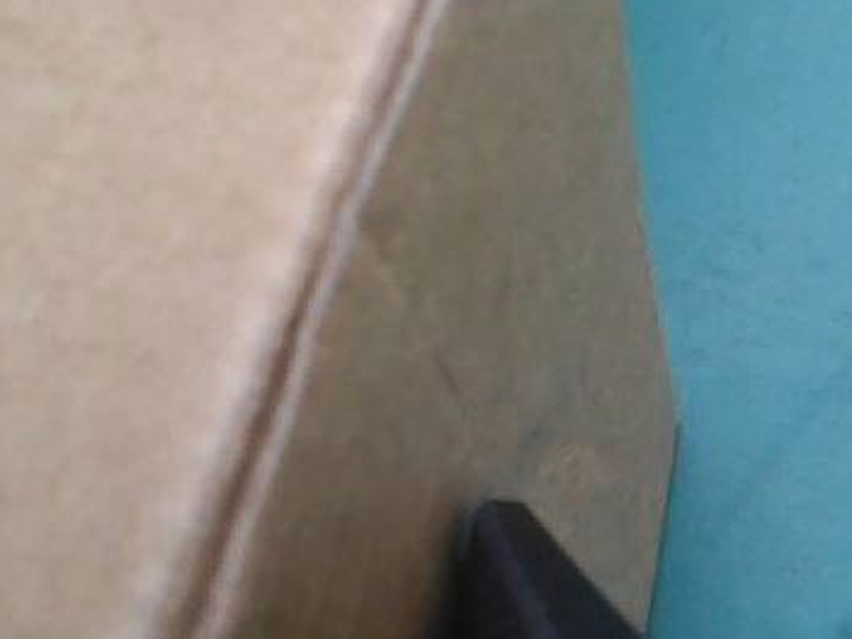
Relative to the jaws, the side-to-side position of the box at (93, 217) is 1.6 cm to the left.
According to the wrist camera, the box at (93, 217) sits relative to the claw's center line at 5.0 cm up.
